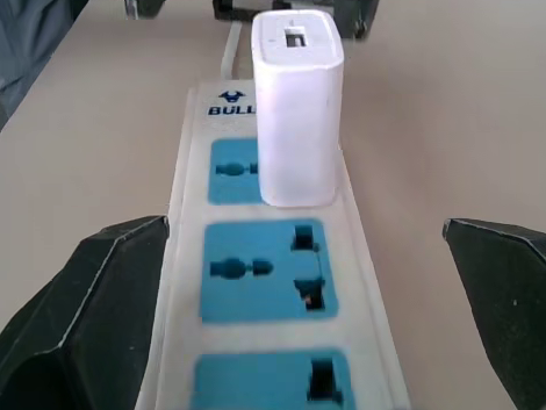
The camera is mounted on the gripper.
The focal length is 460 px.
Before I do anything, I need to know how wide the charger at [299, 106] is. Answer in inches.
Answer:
0.9 in
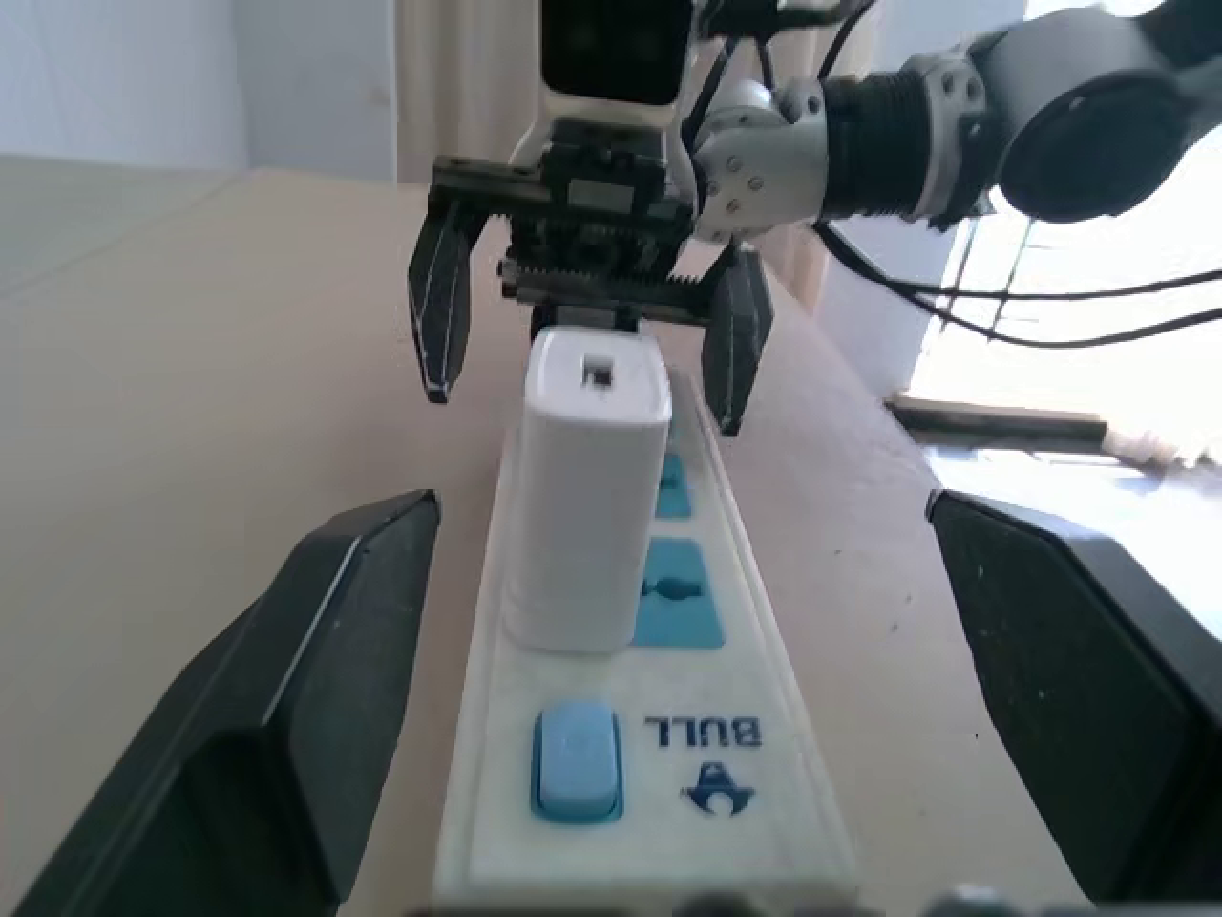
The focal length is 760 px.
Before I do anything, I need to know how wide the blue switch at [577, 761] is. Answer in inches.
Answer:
0.5 in
